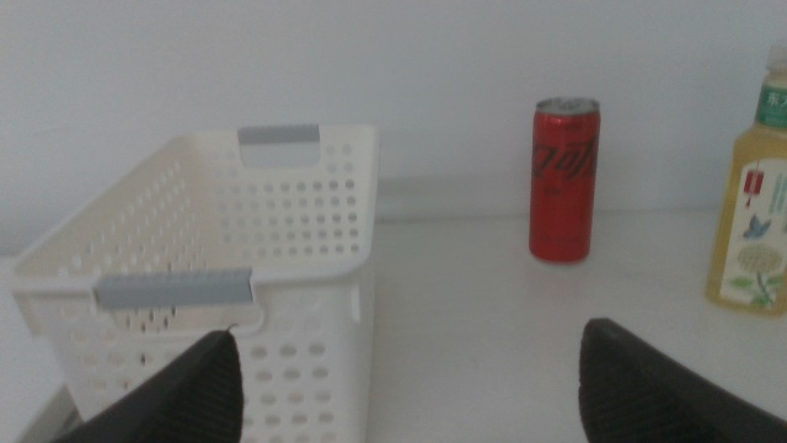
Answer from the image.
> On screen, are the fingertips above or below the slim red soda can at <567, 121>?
below
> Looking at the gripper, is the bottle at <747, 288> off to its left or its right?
right
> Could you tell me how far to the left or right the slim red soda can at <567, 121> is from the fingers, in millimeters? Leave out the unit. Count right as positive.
140
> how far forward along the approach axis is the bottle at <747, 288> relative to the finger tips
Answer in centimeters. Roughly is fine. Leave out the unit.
28
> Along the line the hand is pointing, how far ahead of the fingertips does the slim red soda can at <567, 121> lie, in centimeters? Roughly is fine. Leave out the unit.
35
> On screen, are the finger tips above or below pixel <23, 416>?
above
